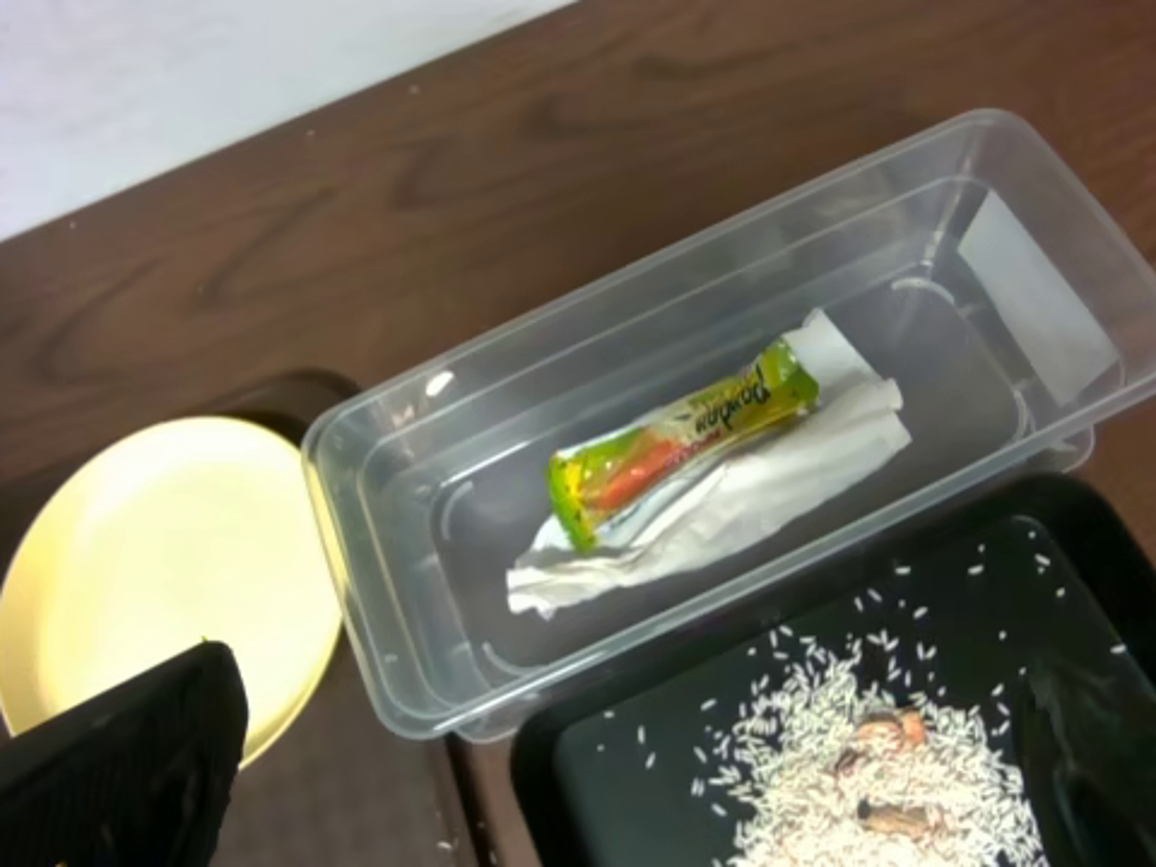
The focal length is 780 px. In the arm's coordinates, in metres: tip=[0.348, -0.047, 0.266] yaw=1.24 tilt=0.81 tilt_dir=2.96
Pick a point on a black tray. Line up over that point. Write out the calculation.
Black tray: pixel (1084, 605)
Spot straight below the gripper: (712, 730)
Gap right in the image ≈ 0.165 m
Gap up in the image ≈ 0.051 m
Image right, in the arm's axes = (cos(yaw), sin(yaw)) = (cos(1.24), sin(1.24)) = (0.325, 0.946)
Image up, in the arm's axes = (-sin(yaw), cos(yaw)) = (-0.946, 0.325)
Move = gap right * image right + gap up * image up = 0.165 * (0.325, 0.946) + 0.051 * (-0.946, 0.325) = (0.005, 0.173) m
Target = tip + move = (0.348, -0.047) + (0.005, 0.173) = (0.353, 0.126) m
Distance to move = sqrt(0.005^2 + 0.173^2) = 0.173 m
Lined up before moving (within 0.02 m)? 0.173 >= 0.02, so no
